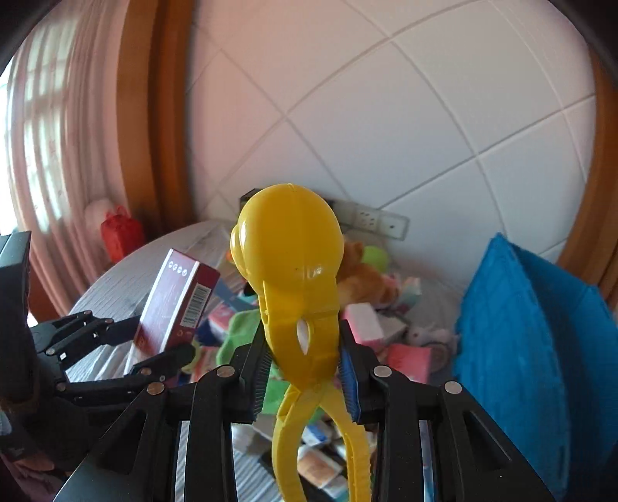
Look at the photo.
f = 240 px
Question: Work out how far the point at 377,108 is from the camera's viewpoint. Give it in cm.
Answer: 54.0 centimetres.

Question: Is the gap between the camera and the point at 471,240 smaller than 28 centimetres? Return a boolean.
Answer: False

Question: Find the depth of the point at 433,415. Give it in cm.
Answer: 6.3 centimetres.

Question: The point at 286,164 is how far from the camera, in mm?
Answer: 731 millimetres.

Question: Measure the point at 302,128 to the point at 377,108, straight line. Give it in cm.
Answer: 23.7 centimetres.

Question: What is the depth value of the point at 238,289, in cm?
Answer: 62.1 centimetres.

